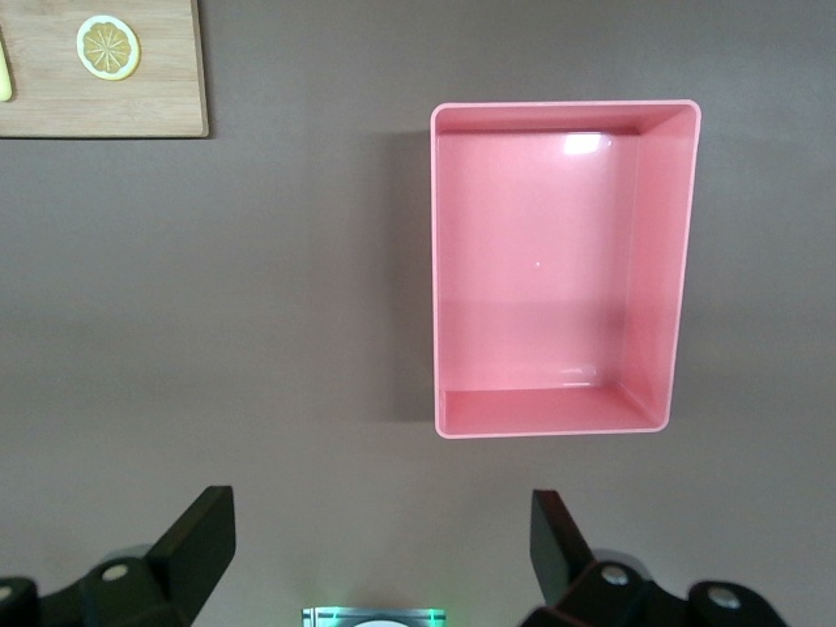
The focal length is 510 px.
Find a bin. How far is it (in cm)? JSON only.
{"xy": [661, 260], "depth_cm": 51.3}
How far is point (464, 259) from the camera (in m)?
0.570
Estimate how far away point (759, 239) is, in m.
0.572
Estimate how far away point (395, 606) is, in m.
0.687
